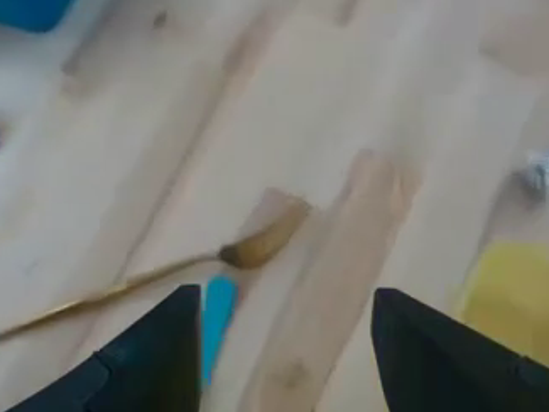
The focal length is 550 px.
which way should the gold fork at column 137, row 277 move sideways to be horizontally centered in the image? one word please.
right
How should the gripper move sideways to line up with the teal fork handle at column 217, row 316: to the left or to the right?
left
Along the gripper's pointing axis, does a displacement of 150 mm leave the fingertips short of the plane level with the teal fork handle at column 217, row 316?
Yes
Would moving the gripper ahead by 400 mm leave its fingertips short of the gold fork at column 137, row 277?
No
